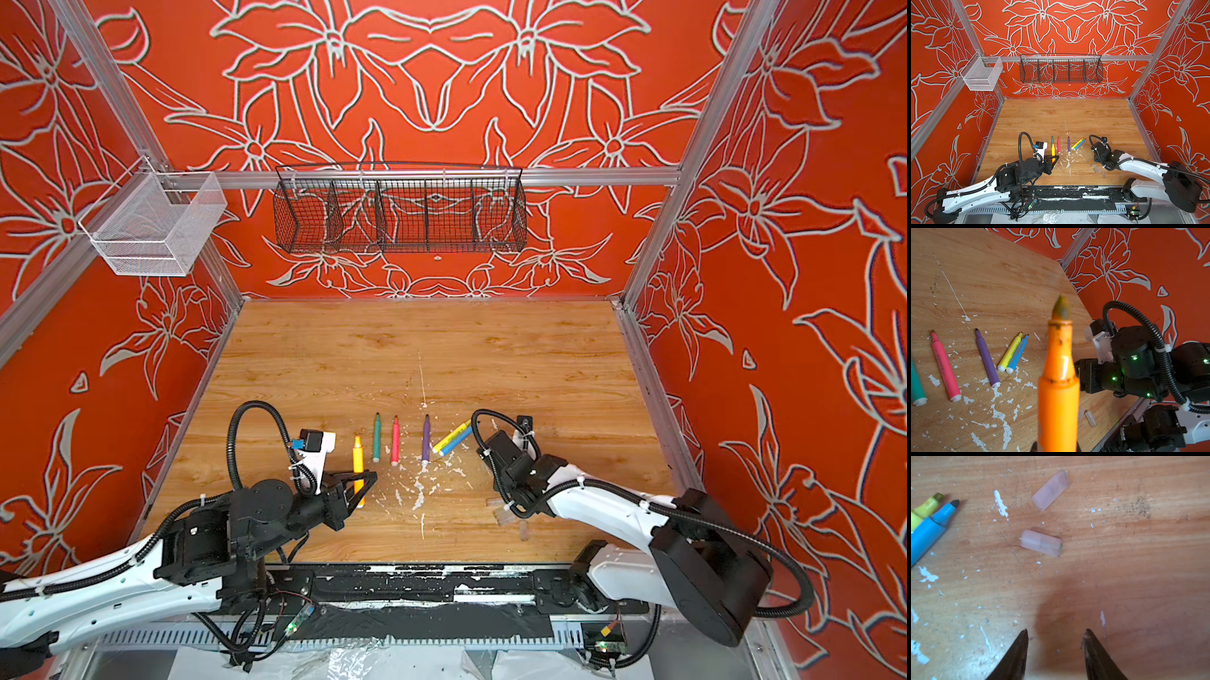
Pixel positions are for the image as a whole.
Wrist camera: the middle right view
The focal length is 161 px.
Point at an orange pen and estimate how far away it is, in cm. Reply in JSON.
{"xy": [1057, 406], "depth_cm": 5.2}
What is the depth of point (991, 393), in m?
0.29
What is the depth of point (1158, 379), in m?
0.26
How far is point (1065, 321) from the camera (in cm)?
5.1
